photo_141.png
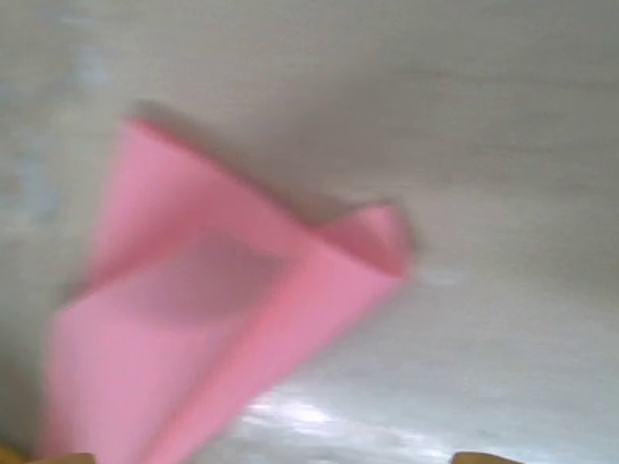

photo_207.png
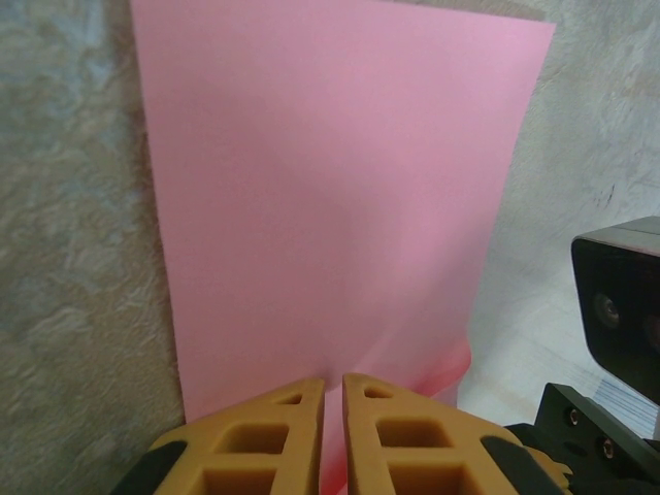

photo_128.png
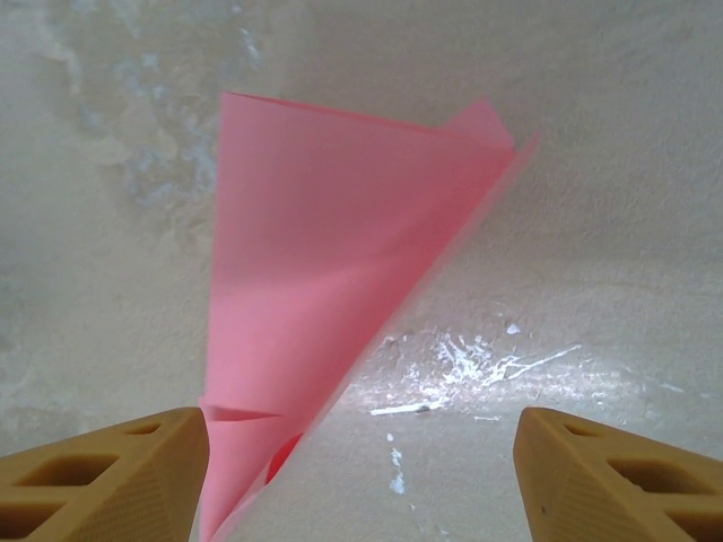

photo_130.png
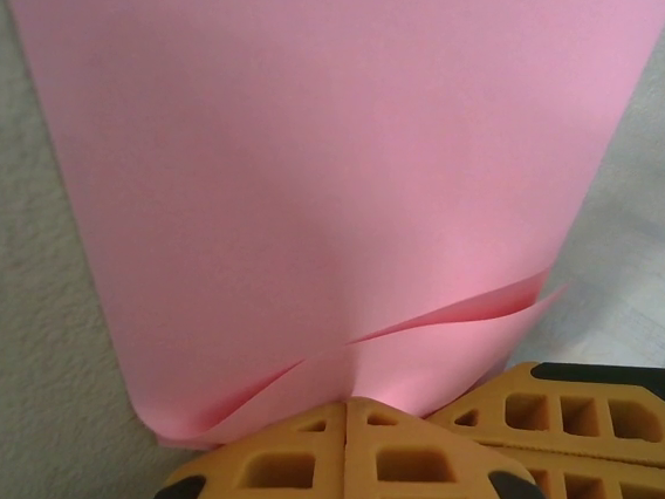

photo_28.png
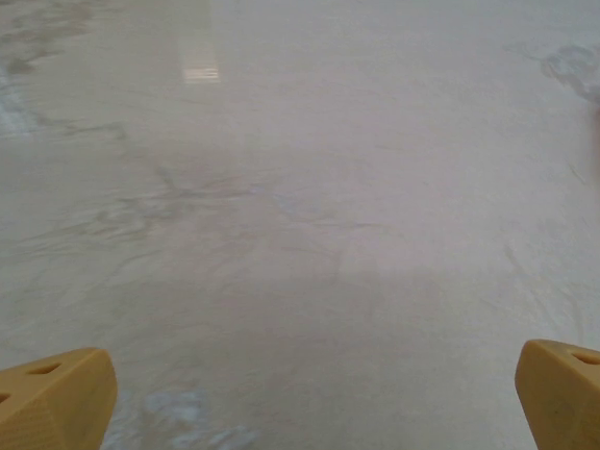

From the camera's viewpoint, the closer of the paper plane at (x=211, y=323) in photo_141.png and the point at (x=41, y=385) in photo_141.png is the paper plane at (x=211, y=323) in photo_141.png.
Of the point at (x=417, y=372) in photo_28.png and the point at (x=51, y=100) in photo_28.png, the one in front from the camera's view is the point at (x=417, y=372) in photo_28.png.
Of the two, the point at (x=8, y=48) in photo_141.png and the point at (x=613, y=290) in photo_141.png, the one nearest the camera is the point at (x=613, y=290) in photo_141.png.
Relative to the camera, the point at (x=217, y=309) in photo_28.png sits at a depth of 17.2 cm.
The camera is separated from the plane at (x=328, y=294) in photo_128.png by 15.4 cm.
